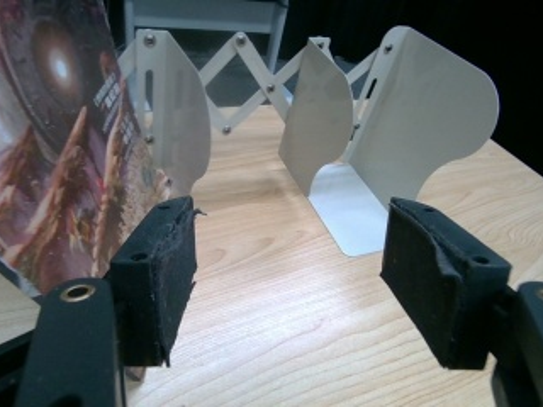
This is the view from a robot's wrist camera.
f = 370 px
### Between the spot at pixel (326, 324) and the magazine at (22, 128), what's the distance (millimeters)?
250 mm

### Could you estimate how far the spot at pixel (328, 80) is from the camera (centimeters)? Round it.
31 cm

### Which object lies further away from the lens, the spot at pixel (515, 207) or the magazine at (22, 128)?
the spot at pixel (515, 207)

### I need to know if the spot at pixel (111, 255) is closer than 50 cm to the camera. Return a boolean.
true

